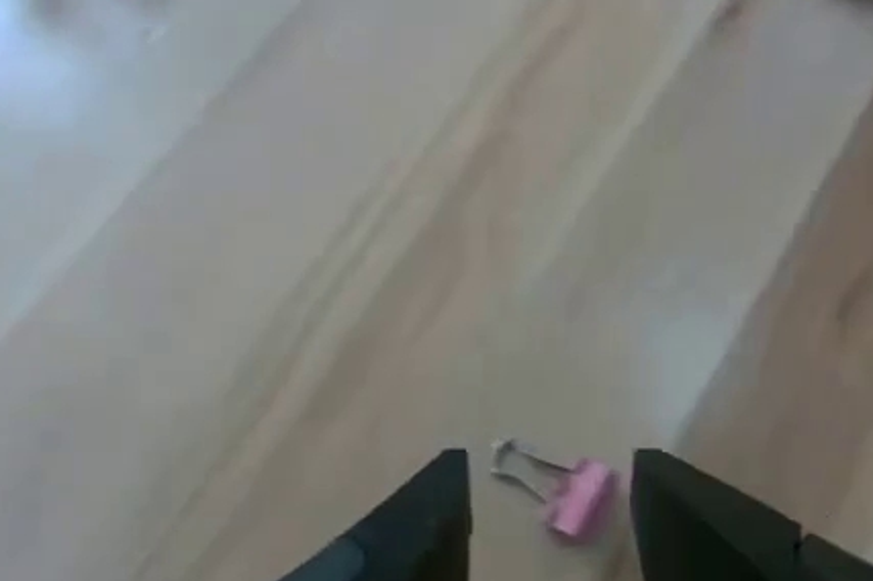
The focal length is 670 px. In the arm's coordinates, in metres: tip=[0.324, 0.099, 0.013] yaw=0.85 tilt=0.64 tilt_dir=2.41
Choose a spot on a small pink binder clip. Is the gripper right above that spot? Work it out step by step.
Small pink binder clip: at (577, 498)
Spot straight below the gripper: (552, 500)
Error right in the image ~ 0.006 m
Error up in the image ~ 0.001 m
Image right, in the arm's axes = (cos(yaw), sin(yaw)) = (cos(0.85), sin(0.85)) = (0.660, 0.751)
Image up, in the arm's axes = (-sin(yaw), cos(yaw)) = (-0.751, 0.660)
Move = error right * image right + error up * image up = 0.006 * (0.660, 0.751) + 0.001 * (-0.751, 0.660) = (0.003, 0.005) m
Target = tip + move = (0.324, 0.099) + (0.003, 0.005) = (0.327, 0.104) m
Length of the move = sqrt(0.003**2 + 0.005**2) = 0.006 m
Lined up (within 0.02 m)? 0.006 < 0.02, so yes
